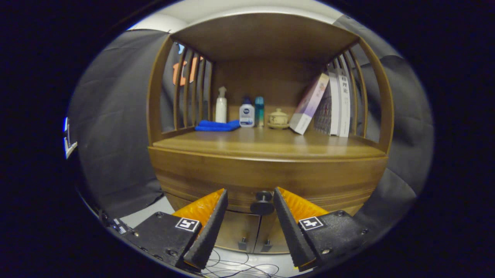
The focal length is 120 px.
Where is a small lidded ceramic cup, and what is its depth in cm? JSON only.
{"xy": [278, 119], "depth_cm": 42.9}
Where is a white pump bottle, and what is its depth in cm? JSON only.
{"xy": [221, 106], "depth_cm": 48.5}
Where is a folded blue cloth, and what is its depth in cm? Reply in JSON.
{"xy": [217, 125], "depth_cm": 40.8}
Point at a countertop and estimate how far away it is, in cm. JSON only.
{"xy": [266, 144], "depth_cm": 23.9}
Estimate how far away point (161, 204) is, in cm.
74.7
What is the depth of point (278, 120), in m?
0.431
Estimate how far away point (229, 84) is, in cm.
50.0
